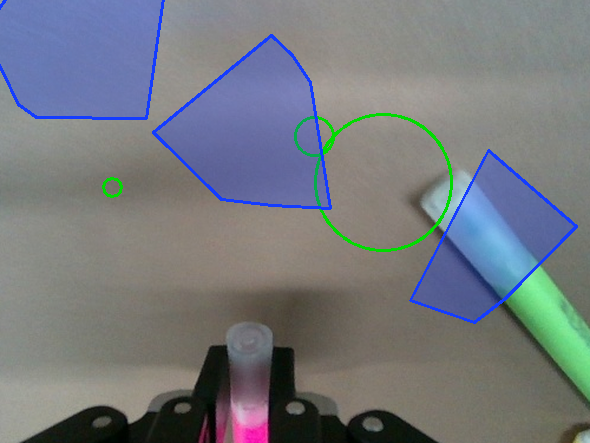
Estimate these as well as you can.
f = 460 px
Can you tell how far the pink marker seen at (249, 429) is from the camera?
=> 0.157 m, roughly.
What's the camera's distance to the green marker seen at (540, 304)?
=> Approximately 0.159 m.
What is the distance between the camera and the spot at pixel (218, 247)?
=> Estimated at 0.152 m.
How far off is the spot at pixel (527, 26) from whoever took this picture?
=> I'd estimate 0.120 m.
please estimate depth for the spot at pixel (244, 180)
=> I'd estimate 0.141 m.
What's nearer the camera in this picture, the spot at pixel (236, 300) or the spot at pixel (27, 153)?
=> The spot at pixel (27, 153) is the nearer one.
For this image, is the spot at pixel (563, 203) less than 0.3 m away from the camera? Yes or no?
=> yes
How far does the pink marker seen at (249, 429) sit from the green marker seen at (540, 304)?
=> It comes to 0.109 m.
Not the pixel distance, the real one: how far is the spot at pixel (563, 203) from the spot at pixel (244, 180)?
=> It comes to 0.100 m.
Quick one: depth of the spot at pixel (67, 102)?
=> Close to 0.128 m.
